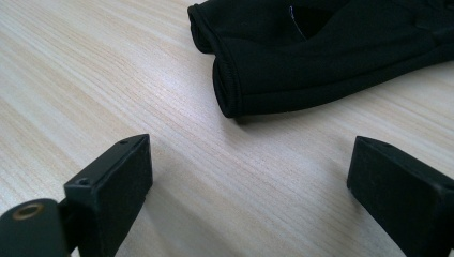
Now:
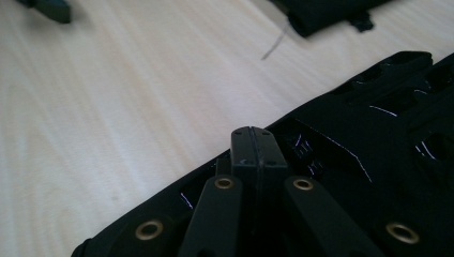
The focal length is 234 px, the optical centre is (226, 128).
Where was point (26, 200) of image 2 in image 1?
out of view
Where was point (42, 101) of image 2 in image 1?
out of view
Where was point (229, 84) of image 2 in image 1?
out of view
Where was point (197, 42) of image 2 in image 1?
out of view
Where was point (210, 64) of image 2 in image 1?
out of view
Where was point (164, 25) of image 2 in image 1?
out of view
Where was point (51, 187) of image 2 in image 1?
out of view
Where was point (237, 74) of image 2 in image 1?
out of view
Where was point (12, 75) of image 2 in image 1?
out of view
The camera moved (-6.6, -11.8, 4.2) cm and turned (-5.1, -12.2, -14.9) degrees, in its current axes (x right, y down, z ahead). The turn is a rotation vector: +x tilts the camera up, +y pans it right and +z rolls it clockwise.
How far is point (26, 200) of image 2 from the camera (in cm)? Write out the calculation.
Same point in image 1: out of view, so can't triangulate
Depth ~ 11.8 cm
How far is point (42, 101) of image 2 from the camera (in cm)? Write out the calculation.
Same point in image 1: out of view, so can't triangulate
Depth ~ 14.3 cm
